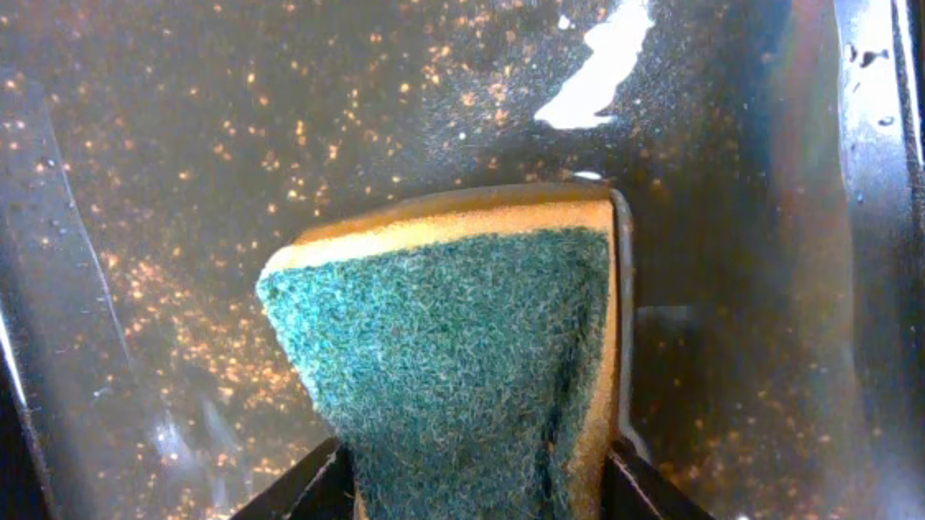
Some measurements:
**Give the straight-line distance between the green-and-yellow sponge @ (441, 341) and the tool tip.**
Roughly 1.1 in

